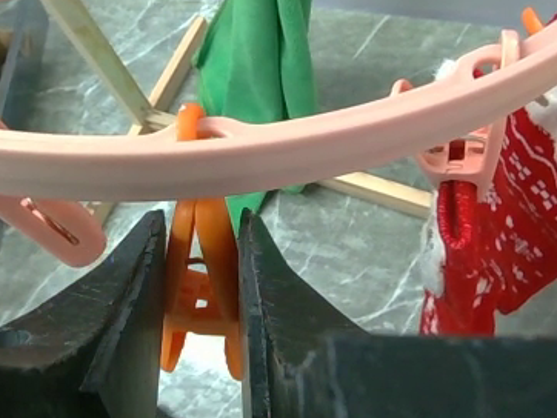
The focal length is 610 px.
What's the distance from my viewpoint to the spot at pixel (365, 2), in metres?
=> Maybe 0.634m.
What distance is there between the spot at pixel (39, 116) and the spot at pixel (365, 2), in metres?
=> Around 0.387m.
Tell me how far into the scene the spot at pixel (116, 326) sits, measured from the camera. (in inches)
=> The spot at pixel (116, 326) sits about 3.2in away.
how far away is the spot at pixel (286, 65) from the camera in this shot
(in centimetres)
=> Looks like 46.7cm.
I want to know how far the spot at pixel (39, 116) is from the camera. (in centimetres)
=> About 66.9cm from the camera.
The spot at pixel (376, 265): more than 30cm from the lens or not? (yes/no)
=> yes
